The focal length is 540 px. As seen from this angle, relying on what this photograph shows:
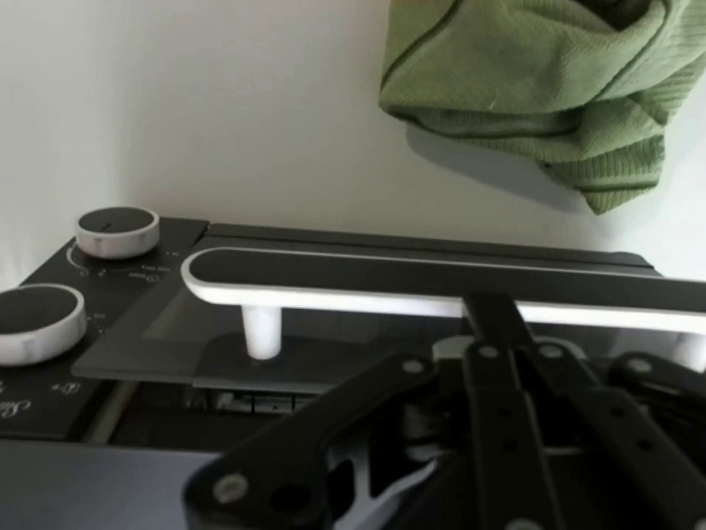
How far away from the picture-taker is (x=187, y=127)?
0.35 meters

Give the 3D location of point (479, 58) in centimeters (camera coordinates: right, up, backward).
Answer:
(6.4, 10.3, -26.7)

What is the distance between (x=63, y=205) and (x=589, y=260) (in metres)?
0.35

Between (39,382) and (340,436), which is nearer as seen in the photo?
(340,436)

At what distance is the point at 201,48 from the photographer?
1.104 ft

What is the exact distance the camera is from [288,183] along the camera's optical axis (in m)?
0.36

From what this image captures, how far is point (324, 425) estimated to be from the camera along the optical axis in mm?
100

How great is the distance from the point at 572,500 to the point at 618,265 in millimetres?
286

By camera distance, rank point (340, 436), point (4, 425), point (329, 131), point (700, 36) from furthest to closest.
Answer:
1. point (329, 131)
2. point (700, 36)
3. point (4, 425)
4. point (340, 436)

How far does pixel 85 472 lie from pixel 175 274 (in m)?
0.10

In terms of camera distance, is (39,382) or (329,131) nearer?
(39,382)

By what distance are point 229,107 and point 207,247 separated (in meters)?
0.09

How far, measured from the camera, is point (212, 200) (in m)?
0.37

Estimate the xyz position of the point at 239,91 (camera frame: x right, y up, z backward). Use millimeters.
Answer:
(-71, 109, -345)

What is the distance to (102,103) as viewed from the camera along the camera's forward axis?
1.156 ft

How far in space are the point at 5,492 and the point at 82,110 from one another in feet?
0.78

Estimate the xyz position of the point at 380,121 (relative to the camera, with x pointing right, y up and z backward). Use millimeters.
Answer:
(18, 92, -346)

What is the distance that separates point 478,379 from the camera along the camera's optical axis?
4.40 inches

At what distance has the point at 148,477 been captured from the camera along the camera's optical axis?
0.20 m

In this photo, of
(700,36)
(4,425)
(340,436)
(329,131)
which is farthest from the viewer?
(329,131)

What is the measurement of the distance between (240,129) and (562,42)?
20.2cm

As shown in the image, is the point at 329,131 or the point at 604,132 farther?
the point at 329,131

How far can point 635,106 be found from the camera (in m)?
0.28
